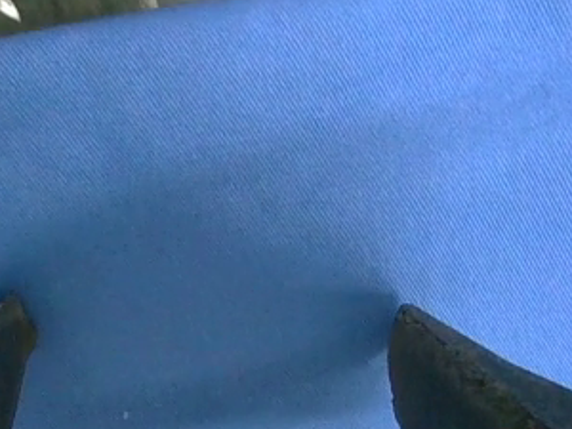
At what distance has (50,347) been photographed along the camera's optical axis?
0.470 feet

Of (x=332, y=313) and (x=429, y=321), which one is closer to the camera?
(x=429, y=321)

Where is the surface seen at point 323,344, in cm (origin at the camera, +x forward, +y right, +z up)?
(15.2, 0.7, -2.6)

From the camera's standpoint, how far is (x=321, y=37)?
135 millimetres

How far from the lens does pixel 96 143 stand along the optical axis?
134mm

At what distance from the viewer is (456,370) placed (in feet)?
0.353

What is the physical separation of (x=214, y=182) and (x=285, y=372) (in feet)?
0.139

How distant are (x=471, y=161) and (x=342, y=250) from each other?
0.030 m

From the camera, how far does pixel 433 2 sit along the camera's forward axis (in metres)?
0.137

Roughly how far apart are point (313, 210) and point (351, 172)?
10 mm

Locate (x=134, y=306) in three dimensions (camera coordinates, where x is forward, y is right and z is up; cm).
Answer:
(14.4, -3.0, -1.8)

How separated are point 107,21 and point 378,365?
0.280ft

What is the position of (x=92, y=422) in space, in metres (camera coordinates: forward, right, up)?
(0.149, -0.039, -0.042)

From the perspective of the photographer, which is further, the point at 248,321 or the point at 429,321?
the point at 248,321

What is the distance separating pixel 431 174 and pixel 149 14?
0.060 m

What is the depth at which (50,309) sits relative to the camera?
0.141 m

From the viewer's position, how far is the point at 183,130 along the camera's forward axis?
0.446 feet

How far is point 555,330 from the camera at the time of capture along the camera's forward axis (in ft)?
0.522

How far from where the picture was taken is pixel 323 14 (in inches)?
5.30

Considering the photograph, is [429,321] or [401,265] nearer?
[429,321]

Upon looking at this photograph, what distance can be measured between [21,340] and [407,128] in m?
0.083
